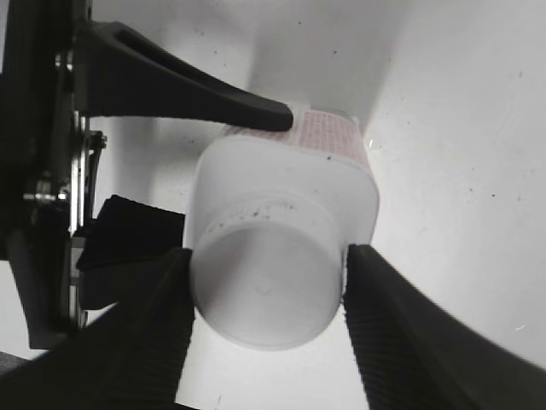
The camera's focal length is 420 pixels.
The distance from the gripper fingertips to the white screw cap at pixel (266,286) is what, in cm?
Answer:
1.9
